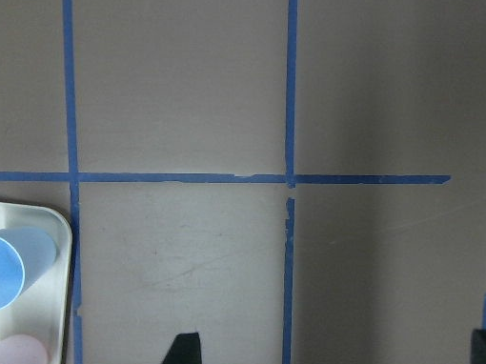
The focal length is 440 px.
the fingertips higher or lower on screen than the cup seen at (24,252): Lower.
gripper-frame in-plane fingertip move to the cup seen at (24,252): 29.2 centimetres left; 4.4 centimetres down.
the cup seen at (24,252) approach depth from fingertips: 28.4 centimetres.
